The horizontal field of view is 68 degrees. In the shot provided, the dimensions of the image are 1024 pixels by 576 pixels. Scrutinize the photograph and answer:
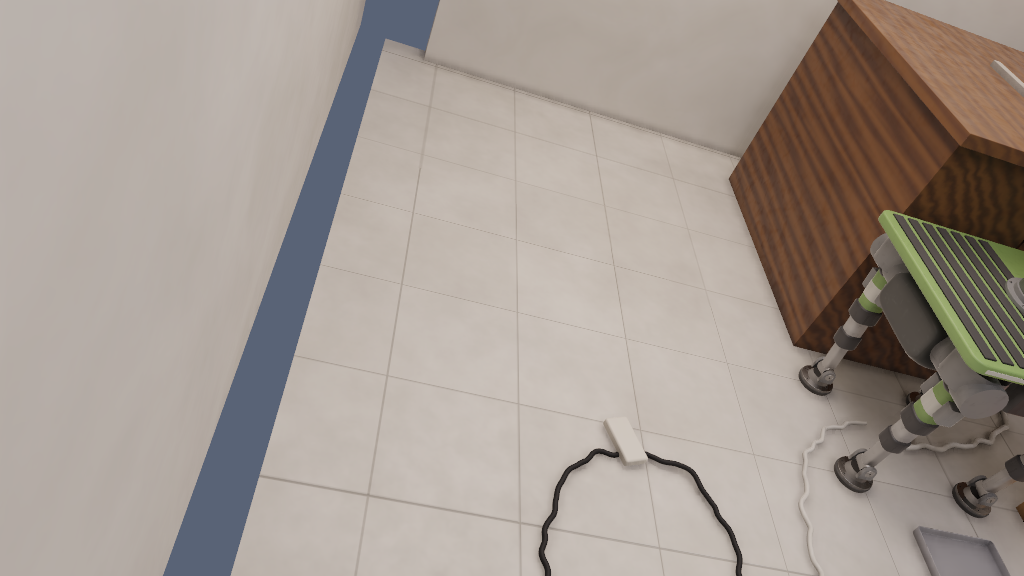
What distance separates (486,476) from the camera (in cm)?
154.8

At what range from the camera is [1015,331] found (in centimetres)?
161.2

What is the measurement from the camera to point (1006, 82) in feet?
7.167

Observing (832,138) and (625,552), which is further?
(832,138)

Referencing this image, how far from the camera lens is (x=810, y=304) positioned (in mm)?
2197

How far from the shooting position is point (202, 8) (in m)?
0.617

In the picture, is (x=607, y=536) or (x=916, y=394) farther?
(x=916, y=394)

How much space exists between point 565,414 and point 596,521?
26.9 cm

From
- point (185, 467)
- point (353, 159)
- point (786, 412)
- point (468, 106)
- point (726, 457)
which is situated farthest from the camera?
point (468, 106)

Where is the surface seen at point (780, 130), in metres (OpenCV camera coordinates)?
(0.912, -0.535, 2.599)

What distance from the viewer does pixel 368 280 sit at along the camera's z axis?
1.852 meters

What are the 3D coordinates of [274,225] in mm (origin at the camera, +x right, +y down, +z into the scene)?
(-488, -128, 1573)

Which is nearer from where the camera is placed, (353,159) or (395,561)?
(395,561)

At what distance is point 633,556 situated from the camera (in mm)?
1523

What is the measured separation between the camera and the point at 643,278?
223.3cm

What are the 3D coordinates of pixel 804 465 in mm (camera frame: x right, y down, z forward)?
(712, 432, 1862)

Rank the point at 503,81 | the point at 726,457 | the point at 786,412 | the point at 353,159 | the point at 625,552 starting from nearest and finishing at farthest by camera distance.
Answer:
1. the point at 625,552
2. the point at 726,457
3. the point at 786,412
4. the point at 353,159
5. the point at 503,81

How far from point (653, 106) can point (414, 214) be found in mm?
1242

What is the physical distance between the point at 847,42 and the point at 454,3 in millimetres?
1284

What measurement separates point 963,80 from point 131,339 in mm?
2152

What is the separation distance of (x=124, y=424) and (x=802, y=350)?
194.4 cm

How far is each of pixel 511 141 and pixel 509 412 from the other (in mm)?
1160

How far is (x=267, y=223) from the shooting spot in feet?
4.724
